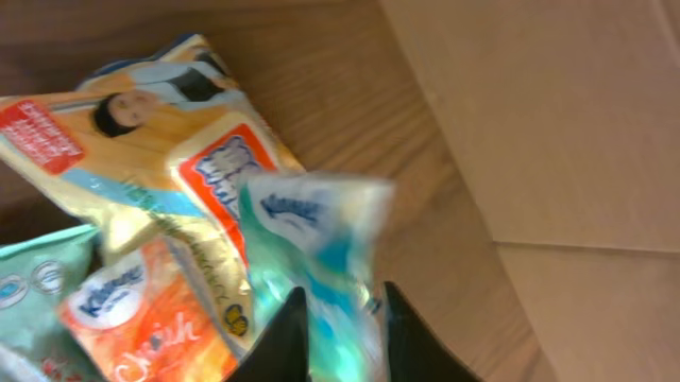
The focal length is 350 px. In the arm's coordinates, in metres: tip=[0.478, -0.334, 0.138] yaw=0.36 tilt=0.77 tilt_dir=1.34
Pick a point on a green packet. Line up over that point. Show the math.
Green packet: pixel (46, 261)
Going straight down, the gripper lands at: (231, 282)
Gap right in the image ≈ -0.087 m
Gap up in the image ≈ 0.013 m
Image right, in the arm's axes = (cos(yaw), sin(yaw)) = (cos(0.36), sin(0.36)) = (0.936, 0.352)
Image up, in the arm's axes = (-sin(yaw), cos(yaw)) = (-0.352, 0.936)
Move = gap right · image right + gap up · image up = -0.087 · (0.936, 0.352) + 0.013 · (-0.352, 0.936) = (-0.086, -0.018) m
Target = tip + move = (0.478, -0.334) + (-0.086, -0.018) = (0.392, -0.352) m
Distance to move = √((-0.086)² + (-0.018)²) = 0.088 m
Lined up to begin with (within 0.02 m)? 0.088 ≥ 0.02, so no
